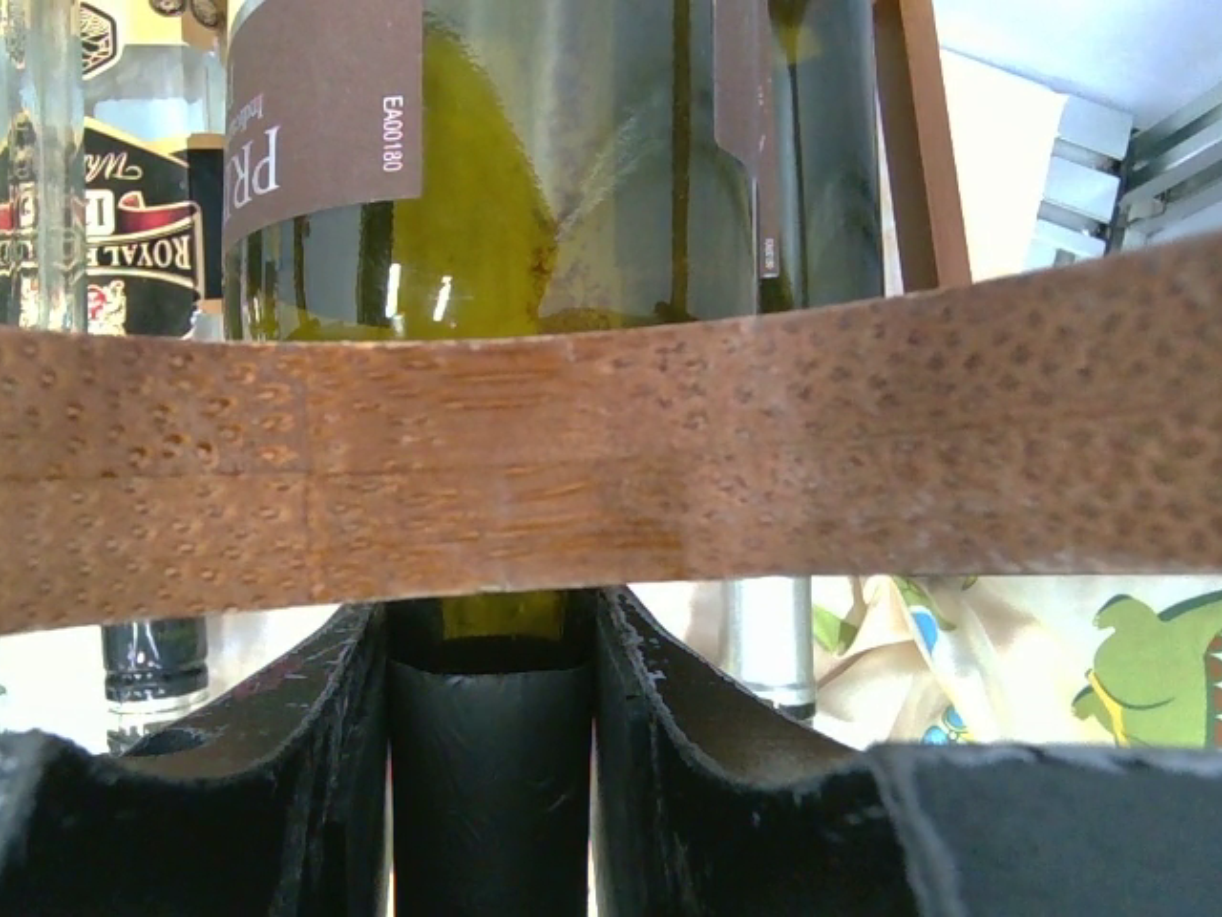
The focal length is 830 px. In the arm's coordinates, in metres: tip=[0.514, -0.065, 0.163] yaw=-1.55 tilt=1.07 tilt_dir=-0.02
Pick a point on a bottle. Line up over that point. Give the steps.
Bottle: pixel (487, 186)
Spot straight below the gripper: (498, 578)
Gap right in the picture ≈ -0.005 m
Gap up in the picture ≈ 0.040 m
Picture right, in the arm's axes = (cos(yaw), sin(yaw)) = (cos(-1.55), sin(-1.55)) = (0.021, -1.000)
Picture up, in the arm's axes = (-sin(yaw), cos(yaw)) = (1.000, 0.021)
Move = gap right × picture right + gap up × picture up = -0.005 × (0.021, -1.000) + 0.040 × (1.000, 0.021) = (0.040, 0.006) m
Goal = tip + move = (0.514, -0.065) + (0.040, 0.006) = (0.554, -0.059) m
Length of the move = √(0.040² + 0.006²) = 0.040 m
Lined up to begin with (within 0.02 m)? 0.040 ≥ 0.02, so no
